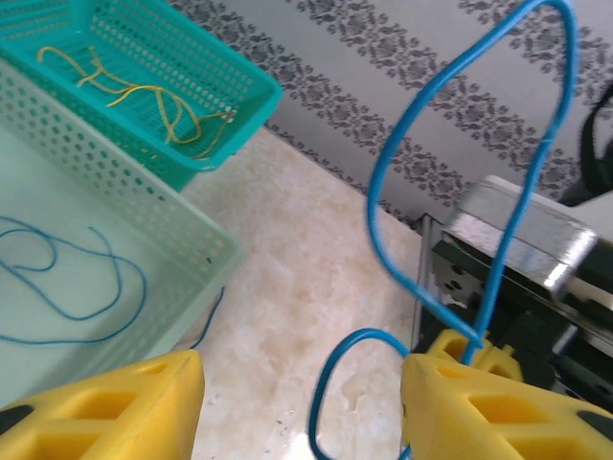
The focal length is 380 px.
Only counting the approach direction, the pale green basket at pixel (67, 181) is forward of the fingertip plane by 32.4 centimetres.
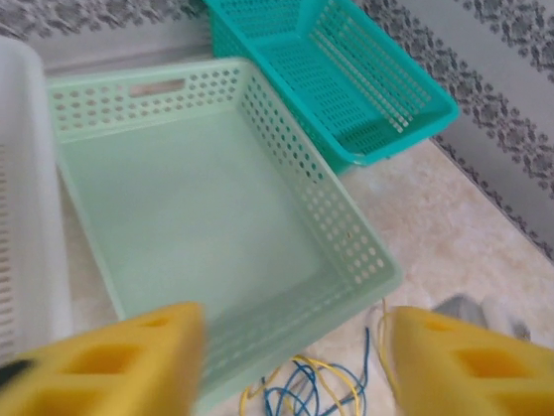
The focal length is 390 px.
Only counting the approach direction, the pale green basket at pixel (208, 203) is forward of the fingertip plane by 33.1 centimetres.
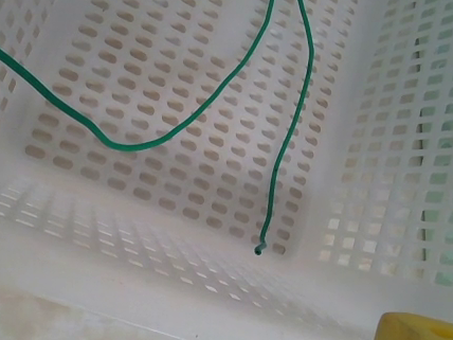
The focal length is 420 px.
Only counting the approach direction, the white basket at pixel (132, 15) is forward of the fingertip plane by 19.8 centimetres.
